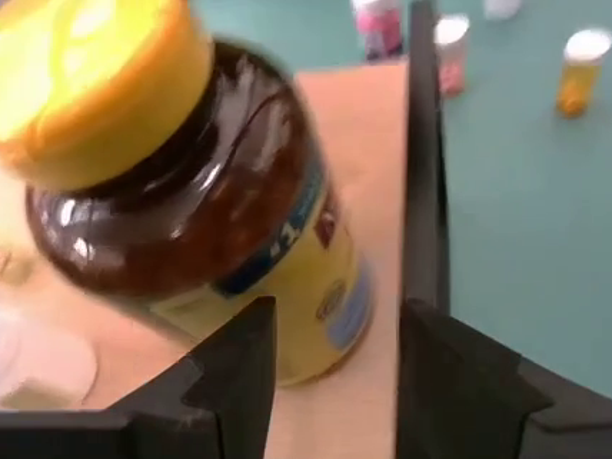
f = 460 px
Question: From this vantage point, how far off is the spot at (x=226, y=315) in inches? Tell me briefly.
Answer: Depth: 4.2 in.

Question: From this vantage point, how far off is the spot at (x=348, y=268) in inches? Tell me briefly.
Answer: Depth: 5.3 in.

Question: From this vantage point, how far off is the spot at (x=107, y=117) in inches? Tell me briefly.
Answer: Depth: 2.8 in.

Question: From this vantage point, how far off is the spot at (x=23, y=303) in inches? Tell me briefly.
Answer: Depth: 9.1 in.

